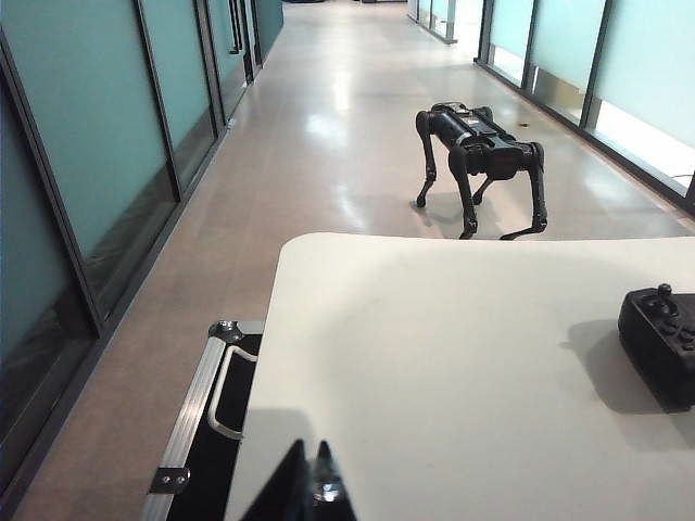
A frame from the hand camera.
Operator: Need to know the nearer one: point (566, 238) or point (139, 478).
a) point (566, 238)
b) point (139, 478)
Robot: b)
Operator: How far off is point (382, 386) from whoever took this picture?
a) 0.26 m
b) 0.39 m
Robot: b)
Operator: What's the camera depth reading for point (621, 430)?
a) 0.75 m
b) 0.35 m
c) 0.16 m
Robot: b)
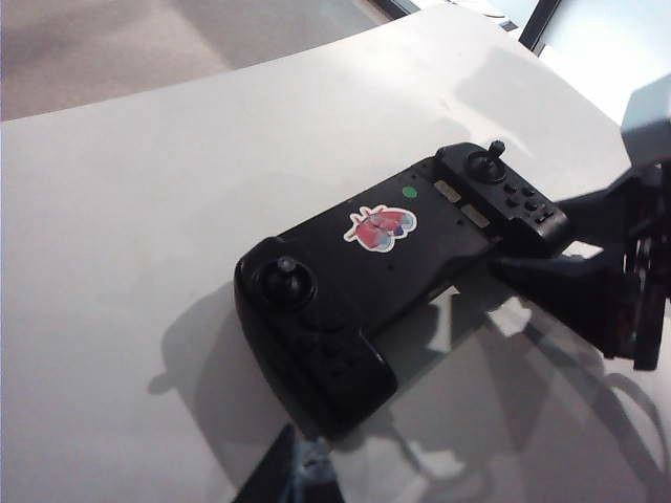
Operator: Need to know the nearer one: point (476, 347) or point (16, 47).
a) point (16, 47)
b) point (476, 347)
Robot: b)
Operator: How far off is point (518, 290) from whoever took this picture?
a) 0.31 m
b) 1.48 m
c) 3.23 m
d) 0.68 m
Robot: a)
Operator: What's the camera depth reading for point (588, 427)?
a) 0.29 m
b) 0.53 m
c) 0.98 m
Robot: a)
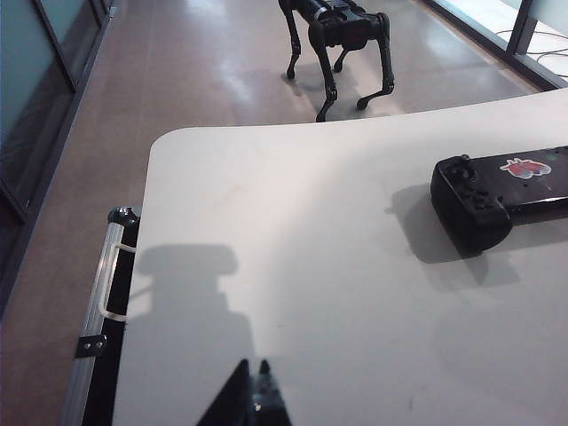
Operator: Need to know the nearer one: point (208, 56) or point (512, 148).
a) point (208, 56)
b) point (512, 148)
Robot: b)
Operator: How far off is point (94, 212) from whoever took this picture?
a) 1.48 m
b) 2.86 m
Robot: a)
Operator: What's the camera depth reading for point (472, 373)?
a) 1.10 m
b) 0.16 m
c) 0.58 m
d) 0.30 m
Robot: d)
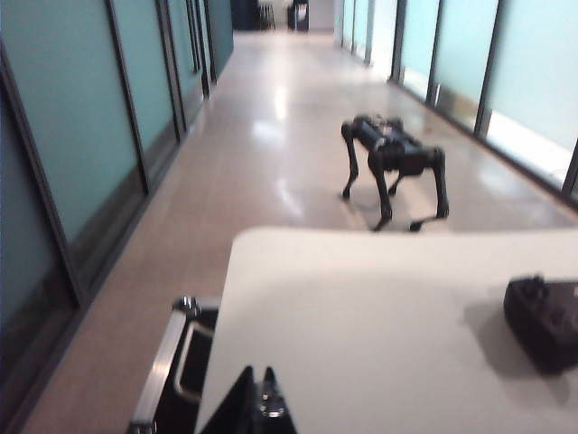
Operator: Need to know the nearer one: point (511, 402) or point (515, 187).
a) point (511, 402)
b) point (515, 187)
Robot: a)
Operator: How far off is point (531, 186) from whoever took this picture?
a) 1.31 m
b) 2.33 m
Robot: b)
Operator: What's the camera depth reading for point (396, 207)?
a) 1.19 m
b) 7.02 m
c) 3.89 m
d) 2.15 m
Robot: d)
